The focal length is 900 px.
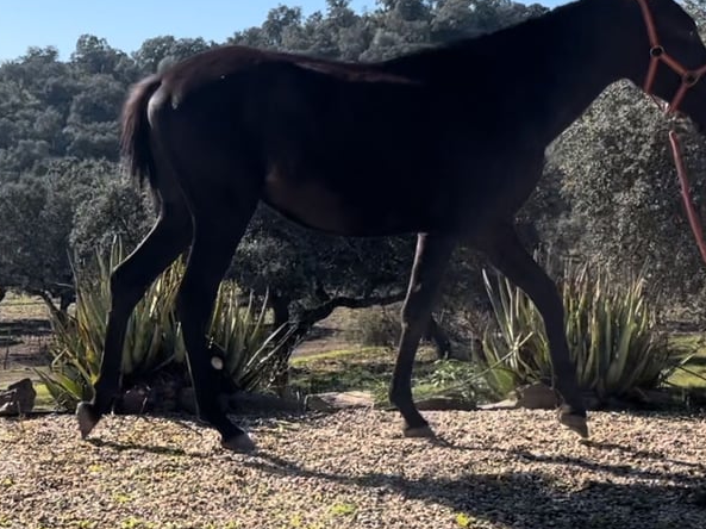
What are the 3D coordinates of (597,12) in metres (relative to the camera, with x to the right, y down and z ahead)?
(1.42, -1.47, 5.24)

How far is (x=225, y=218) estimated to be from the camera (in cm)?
499

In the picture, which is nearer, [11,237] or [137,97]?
[137,97]

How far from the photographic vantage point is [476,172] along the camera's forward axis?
495 cm

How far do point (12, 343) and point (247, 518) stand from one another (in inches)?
1166

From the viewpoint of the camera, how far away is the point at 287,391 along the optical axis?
7.67 metres

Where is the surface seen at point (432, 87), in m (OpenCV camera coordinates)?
(0.45, -0.99, 5.02)

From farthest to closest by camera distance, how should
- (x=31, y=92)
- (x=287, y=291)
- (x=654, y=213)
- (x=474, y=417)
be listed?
(x=31, y=92), (x=287, y=291), (x=654, y=213), (x=474, y=417)

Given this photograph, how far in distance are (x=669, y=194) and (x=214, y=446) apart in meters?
7.22

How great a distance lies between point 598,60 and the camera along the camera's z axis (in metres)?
5.22

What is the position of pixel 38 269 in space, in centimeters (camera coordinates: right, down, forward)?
(-1101, 19, 3157)

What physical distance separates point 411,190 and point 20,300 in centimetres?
4154

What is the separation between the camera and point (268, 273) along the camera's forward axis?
16.3m

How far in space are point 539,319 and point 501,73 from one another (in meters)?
2.54

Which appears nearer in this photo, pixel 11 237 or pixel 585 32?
pixel 585 32

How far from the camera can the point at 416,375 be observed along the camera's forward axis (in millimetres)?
15529

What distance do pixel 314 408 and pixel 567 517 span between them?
3.17m

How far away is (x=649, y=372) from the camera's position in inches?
283

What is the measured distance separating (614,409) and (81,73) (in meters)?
41.6

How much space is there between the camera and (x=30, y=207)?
3214cm

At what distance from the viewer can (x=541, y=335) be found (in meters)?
7.01

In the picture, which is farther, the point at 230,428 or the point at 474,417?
the point at 474,417

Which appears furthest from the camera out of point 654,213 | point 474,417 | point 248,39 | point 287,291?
point 248,39
